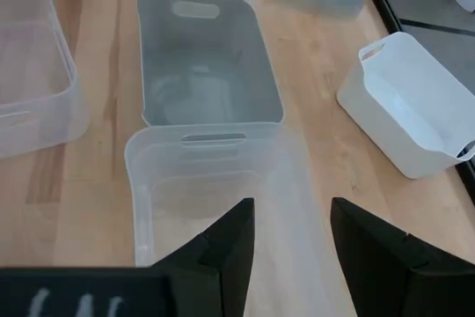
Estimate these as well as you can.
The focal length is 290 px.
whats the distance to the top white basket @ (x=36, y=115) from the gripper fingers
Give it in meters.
The top white basket @ (x=36, y=115) is 0.250 m away.
